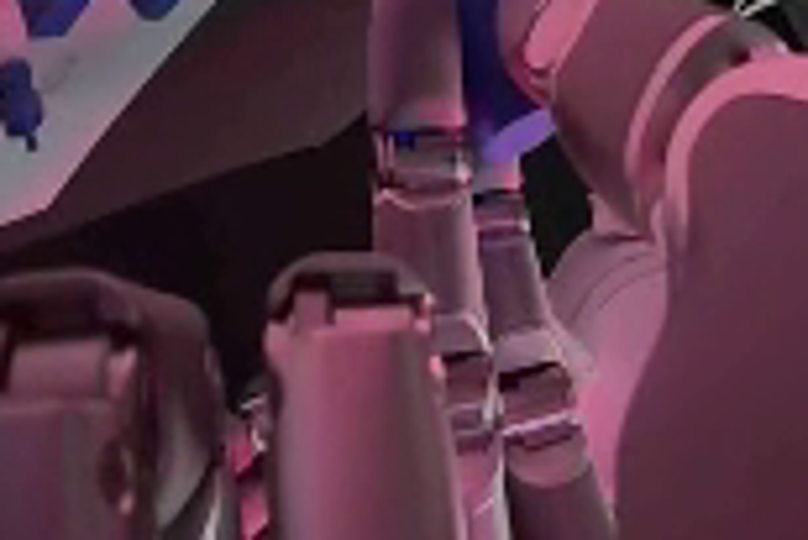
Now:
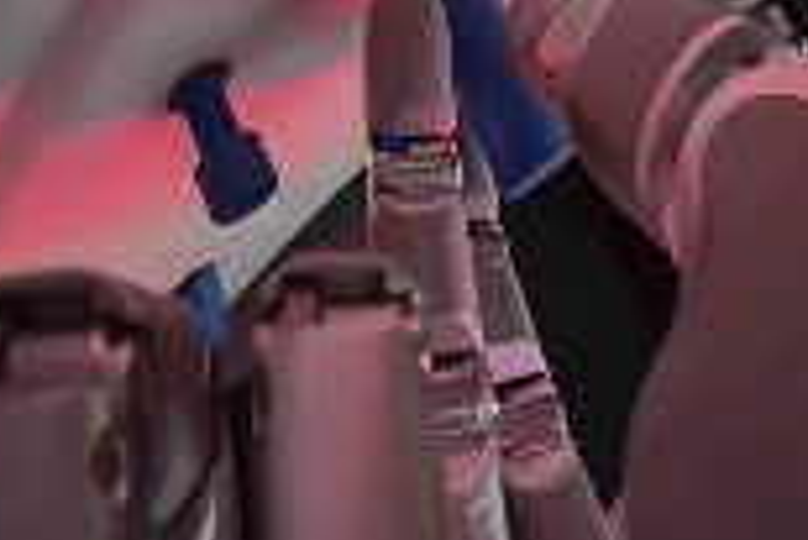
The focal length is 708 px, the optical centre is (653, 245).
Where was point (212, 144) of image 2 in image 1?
out of view
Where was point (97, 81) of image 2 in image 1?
out of view
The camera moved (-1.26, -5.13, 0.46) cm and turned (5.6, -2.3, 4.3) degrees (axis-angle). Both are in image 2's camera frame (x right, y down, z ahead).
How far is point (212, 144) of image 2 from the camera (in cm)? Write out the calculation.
Match in image 1: out of view, so can't triangulate
Depth ≈ 10.4 cm
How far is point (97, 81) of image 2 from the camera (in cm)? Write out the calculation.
Match in image 1: out of view, so can't triangulate
Depth ≈ 8.3 cm
